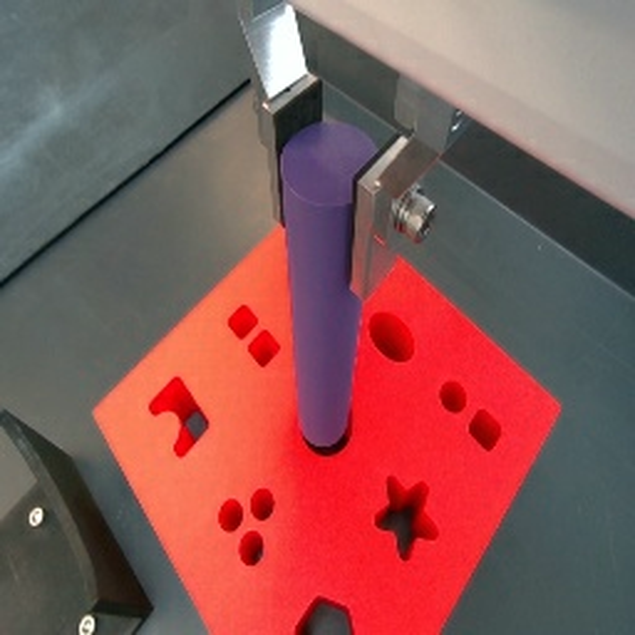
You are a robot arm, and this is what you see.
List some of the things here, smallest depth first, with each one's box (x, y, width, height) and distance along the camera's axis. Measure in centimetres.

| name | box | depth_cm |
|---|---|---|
| red board with holes | [94, 231, 464, 404] | 23.5 |
| black plastic part | [0, 412, 151, 223] | 27.4 |

